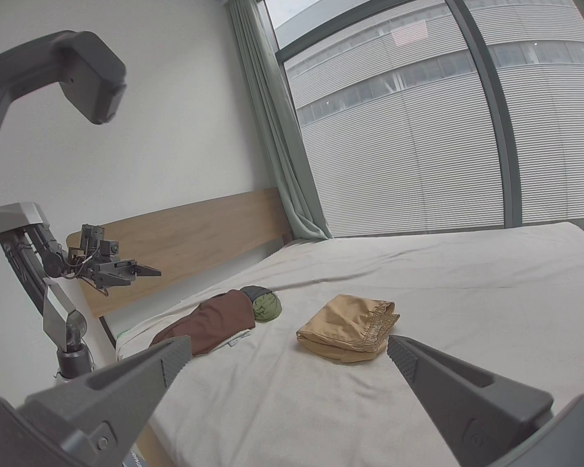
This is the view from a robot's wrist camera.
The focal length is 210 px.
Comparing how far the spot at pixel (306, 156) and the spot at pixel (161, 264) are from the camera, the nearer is the spot at pixel (161, 264).
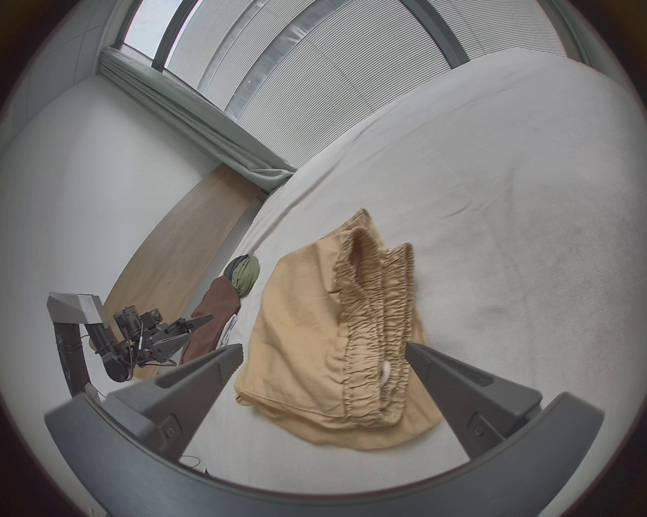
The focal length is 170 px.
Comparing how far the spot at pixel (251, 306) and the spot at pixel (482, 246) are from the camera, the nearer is the spot at pixel (482, 246).
